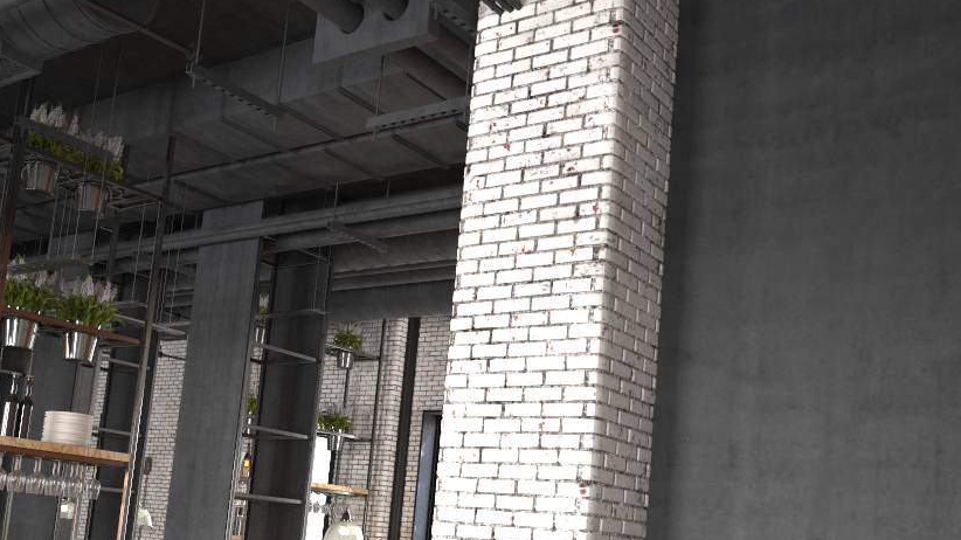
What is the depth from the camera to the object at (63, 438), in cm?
759.5
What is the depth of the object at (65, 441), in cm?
759.1
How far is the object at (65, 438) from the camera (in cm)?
759.3
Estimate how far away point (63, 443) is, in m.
7.572
